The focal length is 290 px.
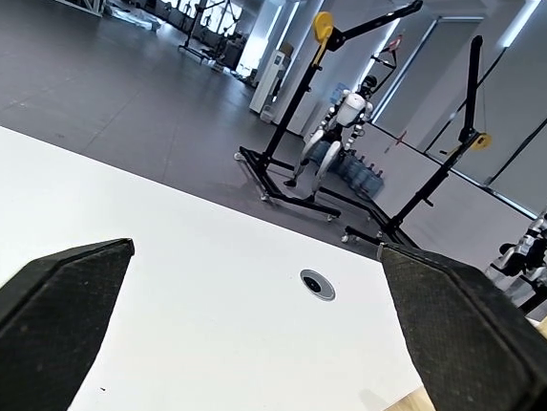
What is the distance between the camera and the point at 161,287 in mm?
272

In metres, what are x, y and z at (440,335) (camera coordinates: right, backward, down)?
(0.039, -0.067, 0.030)

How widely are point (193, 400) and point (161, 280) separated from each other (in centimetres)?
11.6

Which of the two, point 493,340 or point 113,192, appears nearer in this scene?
point 493,340

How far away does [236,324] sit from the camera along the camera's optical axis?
28.0 cm

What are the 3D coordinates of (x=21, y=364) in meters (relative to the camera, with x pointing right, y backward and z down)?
(-0.047, -0.050, 0.030)

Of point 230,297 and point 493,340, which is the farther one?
point 230,297

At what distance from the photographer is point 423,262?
0.076 meters

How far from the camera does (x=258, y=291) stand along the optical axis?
13.30 inches

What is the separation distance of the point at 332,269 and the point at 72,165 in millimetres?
400

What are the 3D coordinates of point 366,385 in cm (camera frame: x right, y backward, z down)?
(9.7, -29.7, 18.9)

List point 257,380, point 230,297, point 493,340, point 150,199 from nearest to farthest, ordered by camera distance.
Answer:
point 493,340 → point 257,380 → point 230,297 → point 150,199

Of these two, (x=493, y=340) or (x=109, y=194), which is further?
(x=109, y=194)

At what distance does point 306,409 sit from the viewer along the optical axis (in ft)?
0.786

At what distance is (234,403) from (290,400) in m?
0.054

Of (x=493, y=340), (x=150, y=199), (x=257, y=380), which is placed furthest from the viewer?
(x=150, y=199)

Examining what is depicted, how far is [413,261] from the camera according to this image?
0.080 metres

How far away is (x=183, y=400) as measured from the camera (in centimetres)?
19.7

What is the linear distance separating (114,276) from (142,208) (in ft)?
0.984

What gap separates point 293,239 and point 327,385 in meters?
0.249

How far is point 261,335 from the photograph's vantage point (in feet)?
0.931

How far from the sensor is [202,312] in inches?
10.72
